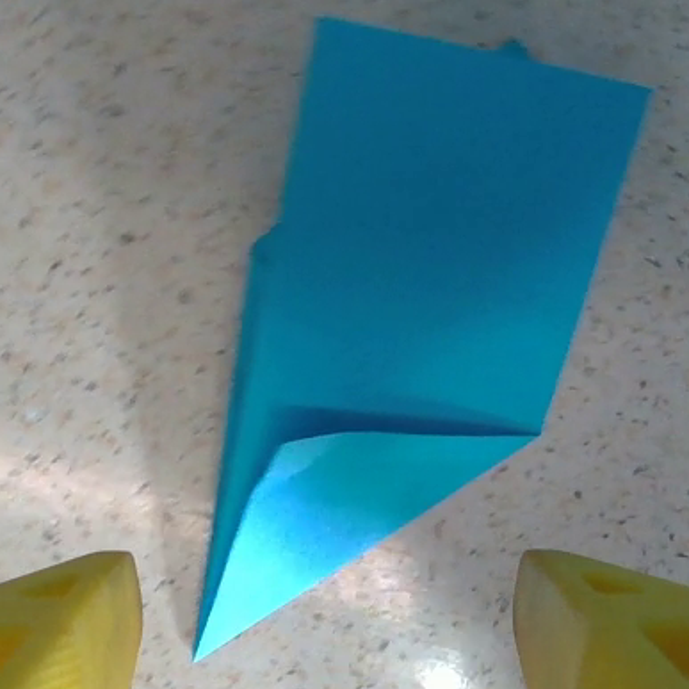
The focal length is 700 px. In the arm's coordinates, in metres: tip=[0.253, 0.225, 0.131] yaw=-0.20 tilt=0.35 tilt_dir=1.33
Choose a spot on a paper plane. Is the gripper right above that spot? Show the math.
Paper plane: at (428, 303)
Spot straight below the gripper: (319, 417)
Offset right in the image ≈ 0.030 m
Offset up in the image ≈ 0.030 m
Image right, in the arm's axes = (cos(yaw), sin(yaw)) = (cos(-0.20), sin(-0.20)) = (0.980, -0.199)
Image up, in the arm's axes = (-sin(yaw), cos(yaw)) = (0.199, 0.980)
Move = offset right × image right + offset up × image up = 0.030 × (0.980, -0.199) + 0.030 × (0.199, 0.980) = (0.035, 0.023) m
Target = tip + move = (0.253, 0.225) + (0.035, 0.023) = (0.288, 0.248) m
Length of the move = √(0.035² + 0.023²) = 0.042 m
Lined up (within 0.02 m)? 0.042 ≥ 0.02, so no
